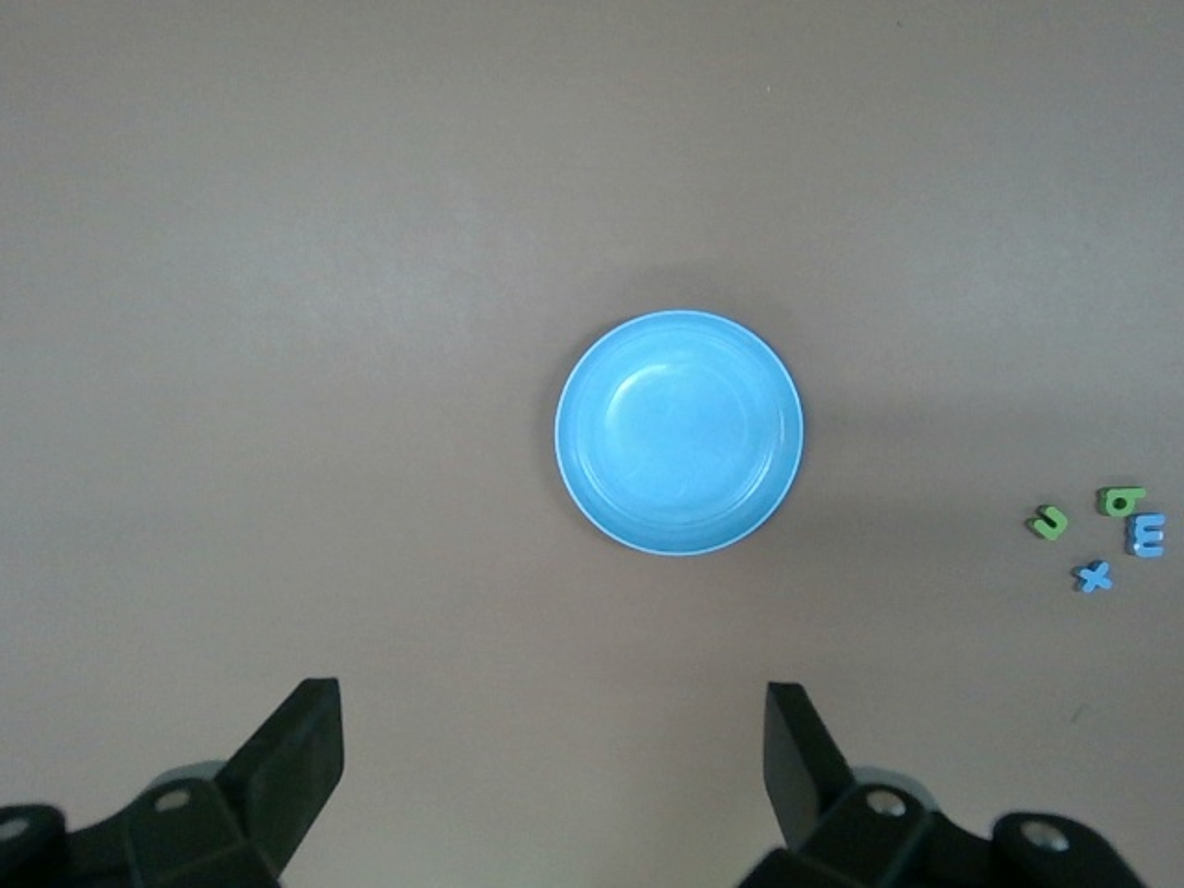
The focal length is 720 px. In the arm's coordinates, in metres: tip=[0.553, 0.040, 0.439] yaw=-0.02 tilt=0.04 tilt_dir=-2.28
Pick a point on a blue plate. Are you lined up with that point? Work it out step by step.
Blue plate: pixel (679, 407)
Spot straight below the gripper: (598, 465)
Gap right in the image ≈ 0.068 m
Gap up in the image ≈ 0.047 m
Image right, in the arm's axes = (cos(yaw), sin(yaw)) = (cos(-0.02), sin(-0.02)) = (1.000, -0.020)
Image up, in the arm's axes = (-sin(yaw), cos(yaw)) = (0.020, 1.000)
Move = gap right × image right + gap up × image up = 0.068 × (1.000, -0.020) + 0.047 × (0.020, 1.000) = (0.069, 0.046) m
New position = tip + move = (0.553, 0.040) + (0.069, 0.046) = (0.622, 0.086) m
Distance to move = √(0.069² + 0.046²) = 0.083 m
Lined up (within 0.02 m)? 0.083 ≥ 0.02, so no
